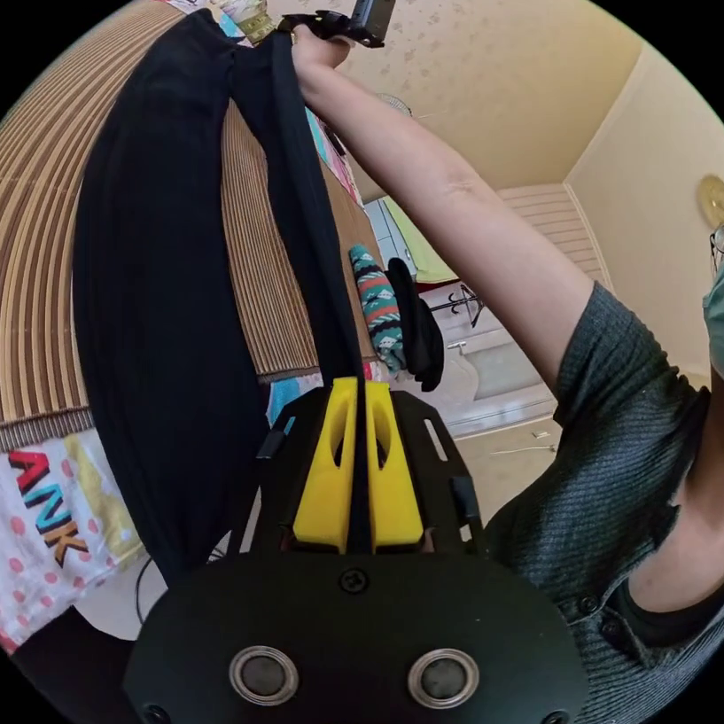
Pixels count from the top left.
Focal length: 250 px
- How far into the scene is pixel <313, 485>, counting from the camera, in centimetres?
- 7.0 centimetres
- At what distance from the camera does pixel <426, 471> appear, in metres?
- 0.075 metres
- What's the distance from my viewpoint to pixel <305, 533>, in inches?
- 2.2 inches
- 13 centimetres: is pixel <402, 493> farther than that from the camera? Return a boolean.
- False
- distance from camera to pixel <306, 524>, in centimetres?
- 5.9 centimetres
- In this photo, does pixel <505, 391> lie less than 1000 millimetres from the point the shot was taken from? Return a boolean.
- False
